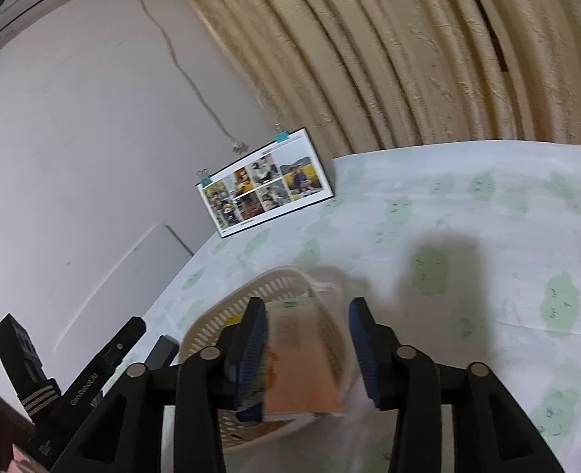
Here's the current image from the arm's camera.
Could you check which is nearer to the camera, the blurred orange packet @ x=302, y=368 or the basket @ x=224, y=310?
The blurred orange packet
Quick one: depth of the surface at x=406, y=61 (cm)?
58cm
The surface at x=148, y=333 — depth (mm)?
454mm
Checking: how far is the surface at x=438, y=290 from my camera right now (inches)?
9in
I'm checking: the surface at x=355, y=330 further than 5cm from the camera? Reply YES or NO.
YES
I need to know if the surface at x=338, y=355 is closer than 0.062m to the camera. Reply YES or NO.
NO
